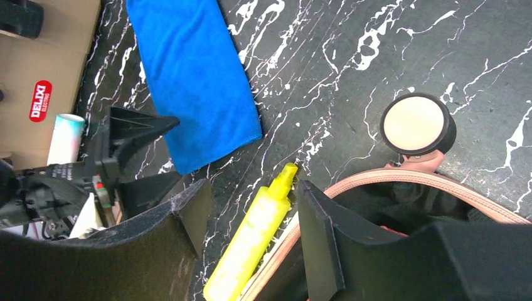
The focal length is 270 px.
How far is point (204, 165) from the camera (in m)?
0.378
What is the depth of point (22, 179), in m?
0.263
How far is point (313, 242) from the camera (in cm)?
10.1
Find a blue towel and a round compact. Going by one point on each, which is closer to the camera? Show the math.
Blue towel: pixel (198, 84), depth ≈ 37.9 cm
Round compact: pixel (418, 125), depth ≈ 22.6 cm
Depths: 22.6 < 37.9
Closer to the camera: round compact
